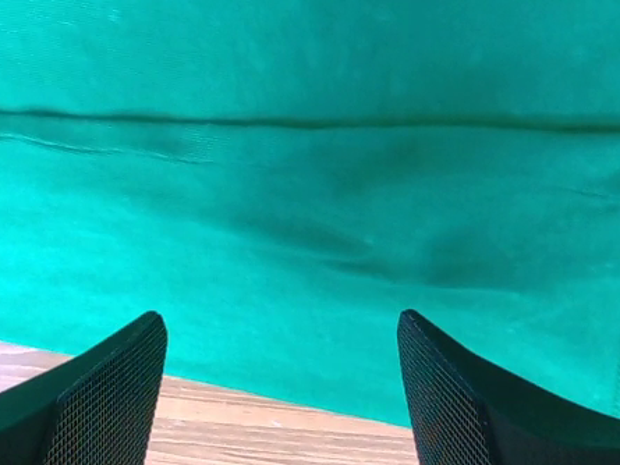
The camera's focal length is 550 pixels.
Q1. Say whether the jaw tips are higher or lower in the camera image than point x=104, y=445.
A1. Higher

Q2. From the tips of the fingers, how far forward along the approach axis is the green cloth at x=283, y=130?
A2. 1.4 in

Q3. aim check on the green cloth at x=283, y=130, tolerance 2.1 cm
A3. No

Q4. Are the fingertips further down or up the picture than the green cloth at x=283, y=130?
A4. Down

